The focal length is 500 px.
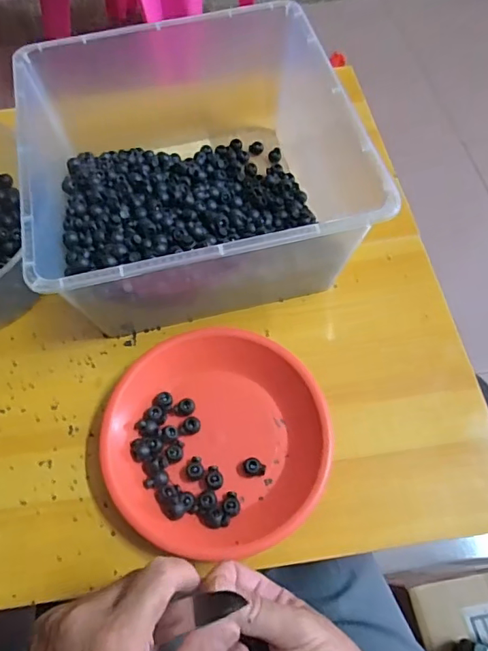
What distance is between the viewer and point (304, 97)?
52.8 centimetres

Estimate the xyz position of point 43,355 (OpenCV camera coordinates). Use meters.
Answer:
(-0.201, 0.030, 0.492)

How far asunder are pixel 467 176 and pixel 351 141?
0.754m

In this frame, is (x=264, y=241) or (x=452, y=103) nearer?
(x=264, y=241)

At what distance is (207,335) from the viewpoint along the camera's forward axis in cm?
47.6

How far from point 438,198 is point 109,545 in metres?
0.941

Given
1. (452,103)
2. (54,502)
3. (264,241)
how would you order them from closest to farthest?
(264,241), (54,502), (452,103)

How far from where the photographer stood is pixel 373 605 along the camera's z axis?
0.493 m

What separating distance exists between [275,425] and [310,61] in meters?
0.358

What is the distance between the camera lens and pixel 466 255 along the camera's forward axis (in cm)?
105.0

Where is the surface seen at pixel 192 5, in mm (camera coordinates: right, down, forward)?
(-103, -643, 985)

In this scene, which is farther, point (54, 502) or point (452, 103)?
point (452, 103)

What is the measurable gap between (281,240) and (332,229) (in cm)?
4.3

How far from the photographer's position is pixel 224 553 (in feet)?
1.278

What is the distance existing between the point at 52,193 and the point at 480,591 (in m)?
0.611

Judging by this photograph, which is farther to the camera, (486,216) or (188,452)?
(486,216)

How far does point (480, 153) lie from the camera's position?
59.97 inches

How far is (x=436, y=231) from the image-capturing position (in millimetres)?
1072

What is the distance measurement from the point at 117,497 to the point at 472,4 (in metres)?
1.631

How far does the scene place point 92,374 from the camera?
485 millimetres

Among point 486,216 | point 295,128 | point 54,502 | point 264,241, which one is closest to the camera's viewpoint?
point 264,241

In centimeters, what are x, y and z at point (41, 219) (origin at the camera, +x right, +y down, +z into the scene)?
(-17.4, -9.1, 41.9)

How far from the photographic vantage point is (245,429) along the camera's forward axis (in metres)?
0.462
